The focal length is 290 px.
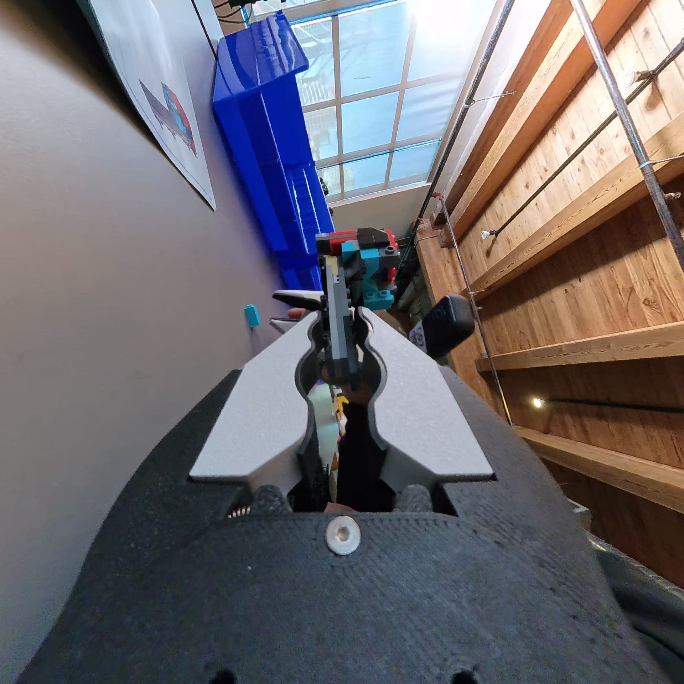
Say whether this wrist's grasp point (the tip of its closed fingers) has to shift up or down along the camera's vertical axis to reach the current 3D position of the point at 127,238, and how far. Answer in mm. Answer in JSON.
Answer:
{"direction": "up", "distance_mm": 24}

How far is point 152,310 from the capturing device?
0.12 m

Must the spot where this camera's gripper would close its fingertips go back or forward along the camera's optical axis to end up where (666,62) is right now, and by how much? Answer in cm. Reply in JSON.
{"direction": "forward", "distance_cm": 172.5}

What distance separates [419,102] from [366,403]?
13.056ft

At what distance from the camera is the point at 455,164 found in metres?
4.09

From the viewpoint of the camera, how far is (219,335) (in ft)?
0.58

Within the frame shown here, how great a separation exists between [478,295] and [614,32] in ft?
9.49

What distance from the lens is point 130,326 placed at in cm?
10.2

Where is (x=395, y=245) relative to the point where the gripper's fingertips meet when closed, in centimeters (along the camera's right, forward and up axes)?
(2.9, 0.3, 3.6)

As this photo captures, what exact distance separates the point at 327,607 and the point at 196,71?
38.8cm

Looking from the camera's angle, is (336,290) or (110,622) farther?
(336,290)

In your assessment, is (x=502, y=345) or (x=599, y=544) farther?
(x=502, y=345)

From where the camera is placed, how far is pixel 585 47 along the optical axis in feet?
7.15

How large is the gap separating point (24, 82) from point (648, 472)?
3806mm

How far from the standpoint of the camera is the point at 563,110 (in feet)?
8.83

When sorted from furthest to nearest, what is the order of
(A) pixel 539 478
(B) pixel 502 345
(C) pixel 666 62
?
(B) pixel 502 345, (C) pixel 666 62, (A) pixel 539 478

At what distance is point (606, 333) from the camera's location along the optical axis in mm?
2780

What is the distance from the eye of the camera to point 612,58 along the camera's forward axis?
219.9 cm

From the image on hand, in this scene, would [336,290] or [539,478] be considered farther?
[336,290]

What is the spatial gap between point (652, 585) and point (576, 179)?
11.790ft

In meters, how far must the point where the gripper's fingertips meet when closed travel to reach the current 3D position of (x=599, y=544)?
3.63

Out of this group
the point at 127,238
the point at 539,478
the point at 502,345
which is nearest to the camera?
the point at 539,478

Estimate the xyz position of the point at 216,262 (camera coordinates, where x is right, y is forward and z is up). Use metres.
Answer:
(-0.087, 0.199, 0.055)

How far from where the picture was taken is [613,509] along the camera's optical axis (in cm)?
315.0

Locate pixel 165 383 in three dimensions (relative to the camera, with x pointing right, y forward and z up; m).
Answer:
(-0.070, 0.114, -0.017)

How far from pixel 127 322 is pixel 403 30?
3.58m

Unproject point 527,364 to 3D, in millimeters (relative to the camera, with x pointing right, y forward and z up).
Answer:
(2339, 3620, -281)
